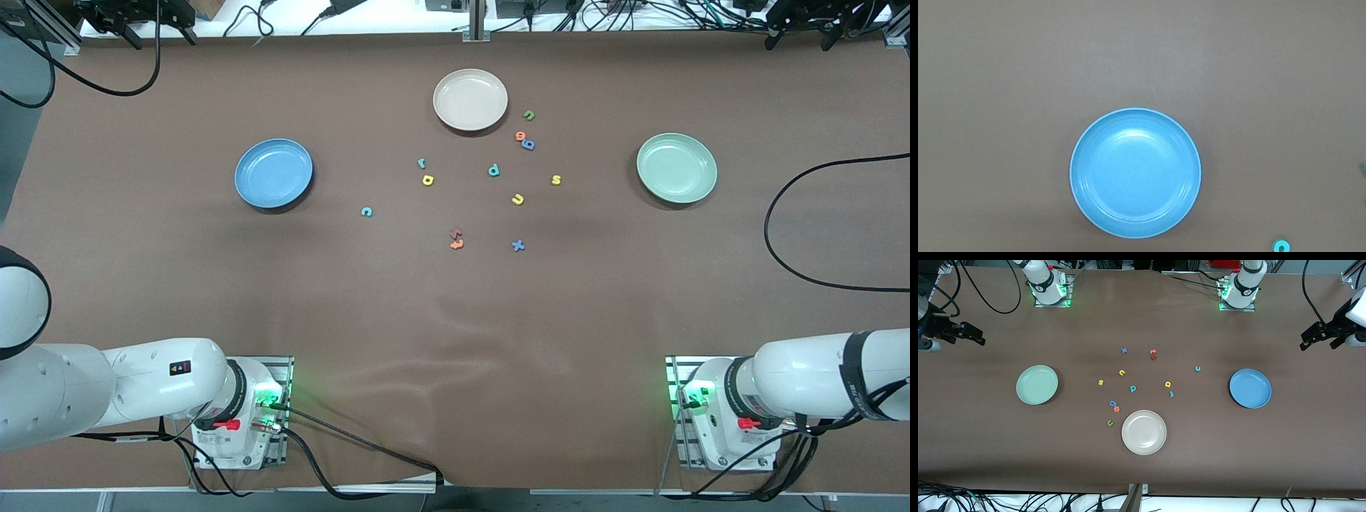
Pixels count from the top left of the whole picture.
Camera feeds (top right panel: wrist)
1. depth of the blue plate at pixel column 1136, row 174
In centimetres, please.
Looks like 58.3 centimetres.
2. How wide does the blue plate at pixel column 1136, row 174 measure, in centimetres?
Around 19.9 centimetres, I'd say.
